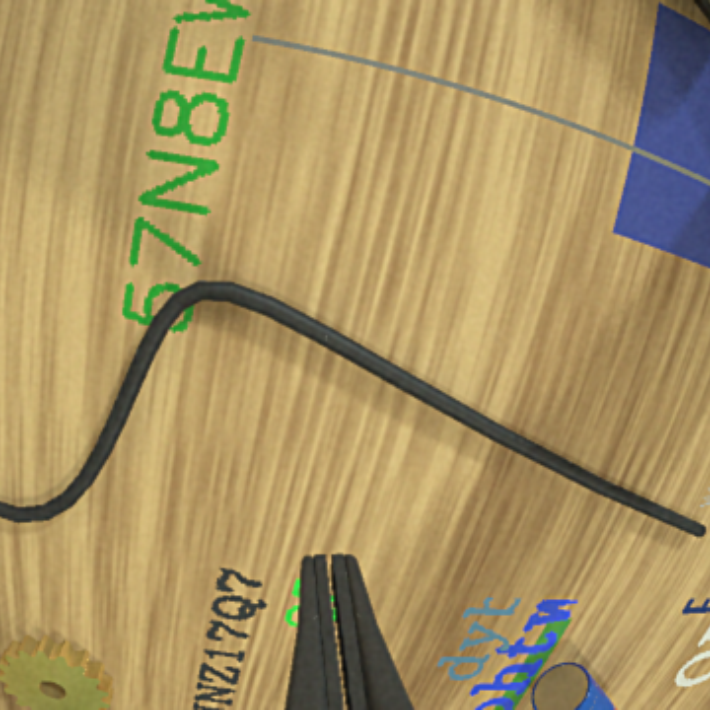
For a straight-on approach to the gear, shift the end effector 9 centimeters left and 10 centimeters down.
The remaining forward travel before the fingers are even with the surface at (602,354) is 6 centimeters.
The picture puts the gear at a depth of 19 centimeters.
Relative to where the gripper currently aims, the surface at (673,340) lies 11 centimeters right and 2 centimeters up.
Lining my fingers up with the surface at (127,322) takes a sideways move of 5 centimeters left.
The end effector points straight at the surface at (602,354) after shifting 9 centimeters right and 2 centimeters up.
